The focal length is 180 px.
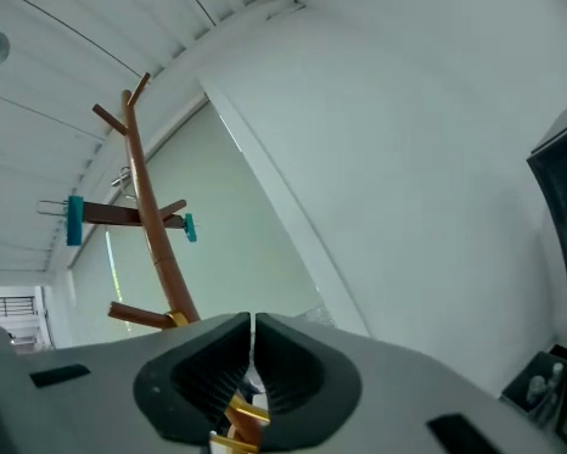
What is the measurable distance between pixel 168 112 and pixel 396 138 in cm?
158.0

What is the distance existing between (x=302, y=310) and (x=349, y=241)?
0.439m

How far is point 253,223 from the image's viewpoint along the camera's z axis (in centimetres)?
100.4

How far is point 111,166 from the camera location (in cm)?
124.2

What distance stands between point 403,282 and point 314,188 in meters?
0.489

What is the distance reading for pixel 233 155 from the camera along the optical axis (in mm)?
1098

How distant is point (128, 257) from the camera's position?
1.297m

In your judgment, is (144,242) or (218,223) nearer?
(218,223)

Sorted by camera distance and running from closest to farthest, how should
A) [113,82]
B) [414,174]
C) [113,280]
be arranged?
1. [414,174]
2. [113,82]
3. [113,280]

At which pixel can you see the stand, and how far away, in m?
[150, 223], 0.229 m

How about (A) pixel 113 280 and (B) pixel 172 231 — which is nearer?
(B) pixel 172 231

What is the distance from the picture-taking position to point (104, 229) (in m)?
1.499

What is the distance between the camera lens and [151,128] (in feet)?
3.907

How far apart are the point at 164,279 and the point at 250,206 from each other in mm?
836

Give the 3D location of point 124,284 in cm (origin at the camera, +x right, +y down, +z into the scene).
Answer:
(-144.7, 55.2, 128.2)

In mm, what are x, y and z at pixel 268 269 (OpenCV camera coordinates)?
(-76, 224, 950)

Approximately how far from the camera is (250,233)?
100.2cm

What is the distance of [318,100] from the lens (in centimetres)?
77.2
